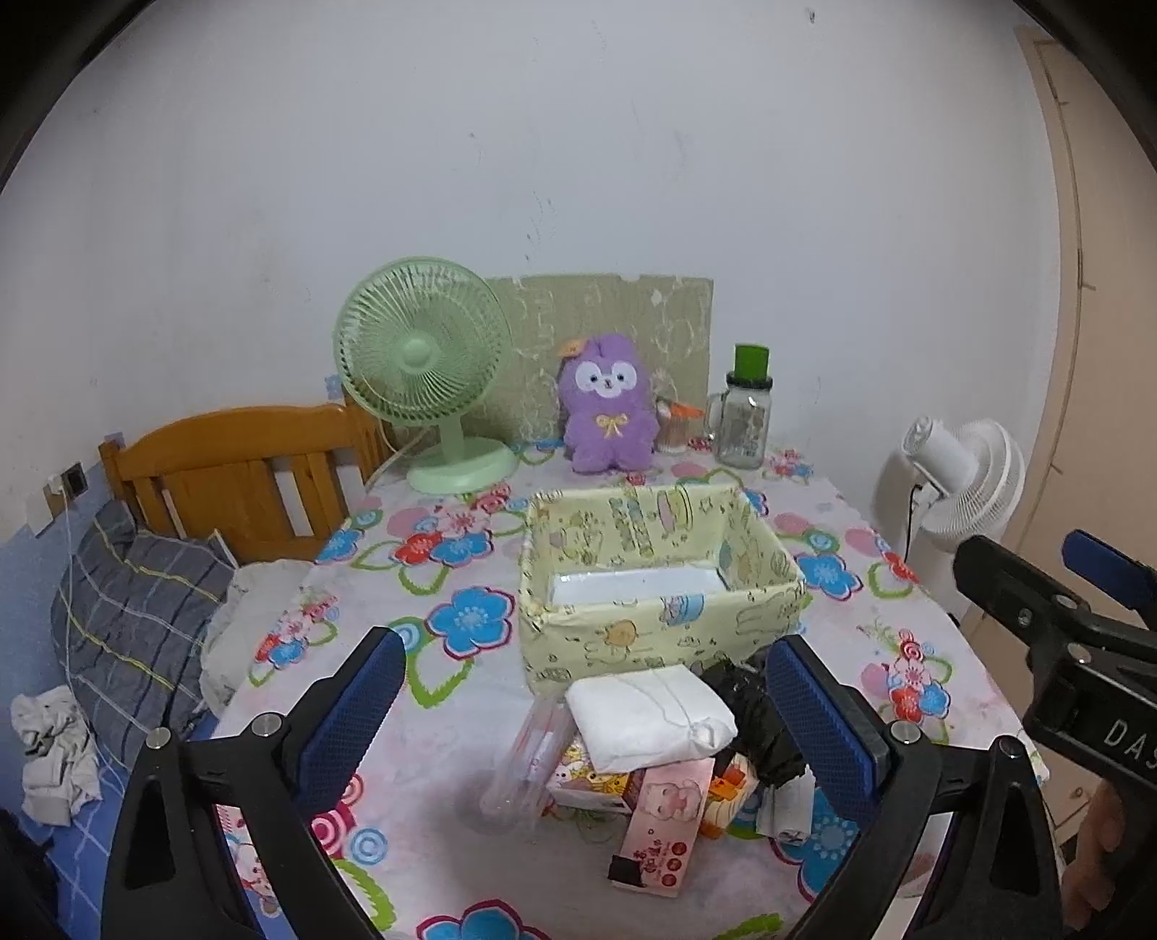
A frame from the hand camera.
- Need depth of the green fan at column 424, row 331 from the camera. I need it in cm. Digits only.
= 45.7
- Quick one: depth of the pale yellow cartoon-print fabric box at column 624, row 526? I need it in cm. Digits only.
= 40.8
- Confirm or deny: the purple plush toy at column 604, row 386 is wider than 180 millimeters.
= No
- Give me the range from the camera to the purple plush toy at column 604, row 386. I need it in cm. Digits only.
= 63.2
